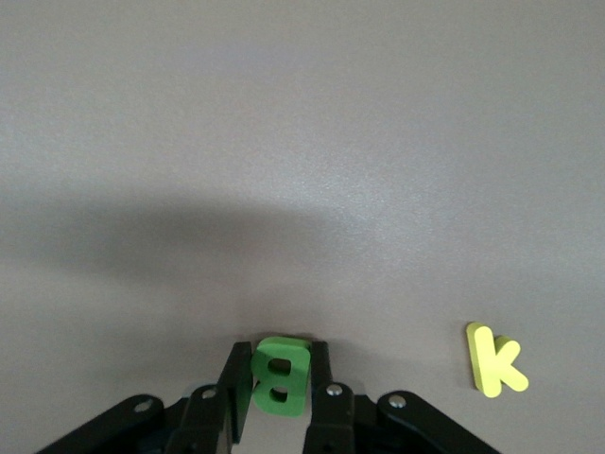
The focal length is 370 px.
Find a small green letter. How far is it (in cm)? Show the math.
Location: (280, 358)
Opposite edges: (274, 413), (283, 337)
Size in the image = sqrt((283 - 274)^2 + (413 - 337)^2) = 77 px
True size: about 3.2 cm
Distance = focal length * true size / size in the image = 370 * 3.2 / 77 = 15.4 cm
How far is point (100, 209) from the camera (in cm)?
15.7
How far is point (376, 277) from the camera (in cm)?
16.7
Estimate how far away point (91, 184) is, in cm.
15.7
